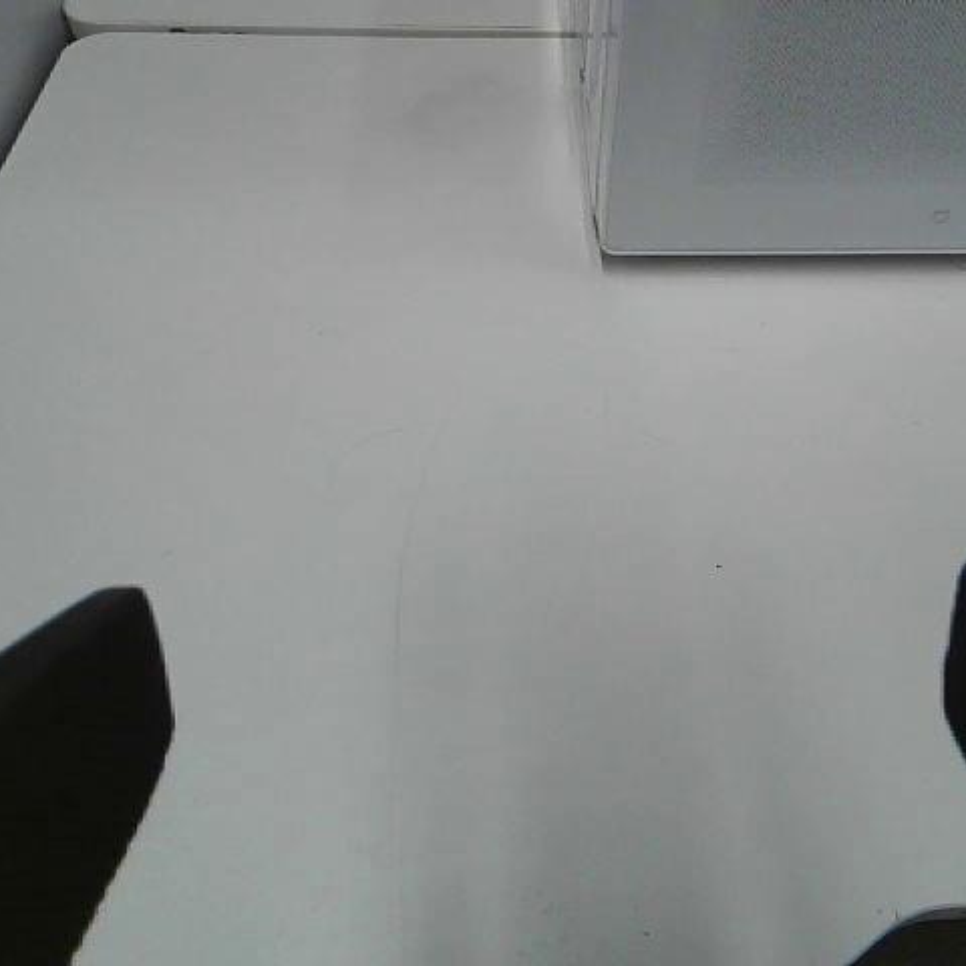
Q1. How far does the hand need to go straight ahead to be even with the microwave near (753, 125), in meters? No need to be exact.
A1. 0.40 meters

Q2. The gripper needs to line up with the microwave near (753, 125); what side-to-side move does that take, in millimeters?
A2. Right: 98 millimeters

